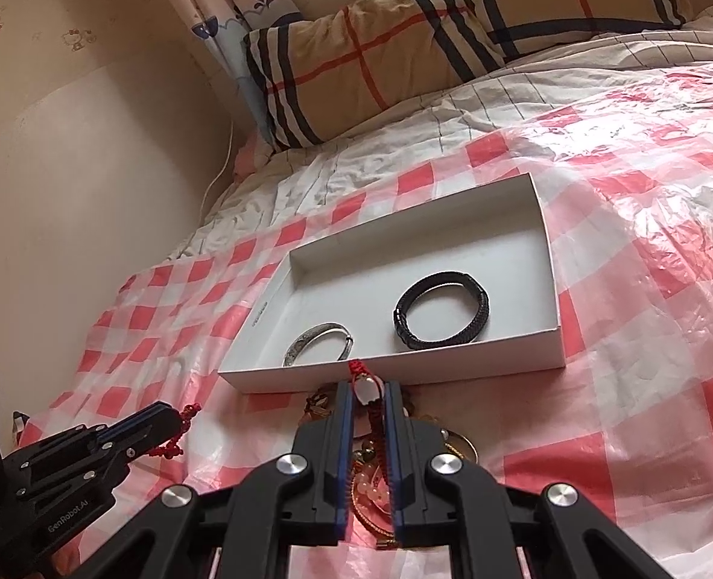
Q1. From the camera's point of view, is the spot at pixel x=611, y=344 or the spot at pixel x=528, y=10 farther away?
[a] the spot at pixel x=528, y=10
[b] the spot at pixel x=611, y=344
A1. a

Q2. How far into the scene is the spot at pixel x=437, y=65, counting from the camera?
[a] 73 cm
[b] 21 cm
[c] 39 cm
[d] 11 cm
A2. a

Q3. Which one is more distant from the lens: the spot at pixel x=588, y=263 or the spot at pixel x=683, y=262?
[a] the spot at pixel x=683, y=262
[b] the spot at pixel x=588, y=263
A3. b

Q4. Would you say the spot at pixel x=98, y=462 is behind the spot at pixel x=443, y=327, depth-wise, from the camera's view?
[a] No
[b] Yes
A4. a

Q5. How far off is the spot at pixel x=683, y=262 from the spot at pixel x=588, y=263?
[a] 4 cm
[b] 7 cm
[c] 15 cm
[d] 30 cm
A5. b

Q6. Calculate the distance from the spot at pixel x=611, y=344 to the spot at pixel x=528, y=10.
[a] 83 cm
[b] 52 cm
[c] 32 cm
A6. a

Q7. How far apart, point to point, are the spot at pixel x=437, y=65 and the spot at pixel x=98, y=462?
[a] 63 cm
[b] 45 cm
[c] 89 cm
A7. c

